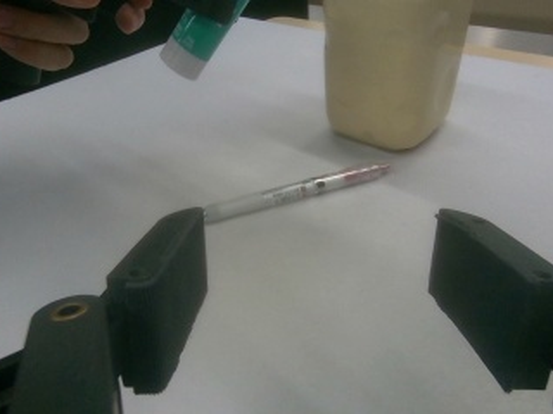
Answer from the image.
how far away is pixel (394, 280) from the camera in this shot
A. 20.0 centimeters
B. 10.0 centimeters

A

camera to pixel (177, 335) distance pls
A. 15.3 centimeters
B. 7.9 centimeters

B

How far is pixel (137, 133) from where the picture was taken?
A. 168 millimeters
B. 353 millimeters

B

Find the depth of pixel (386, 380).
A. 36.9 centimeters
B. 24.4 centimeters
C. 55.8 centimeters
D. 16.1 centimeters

D

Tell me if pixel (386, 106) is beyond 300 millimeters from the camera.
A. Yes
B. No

B

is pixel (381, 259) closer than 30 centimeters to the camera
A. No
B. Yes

B

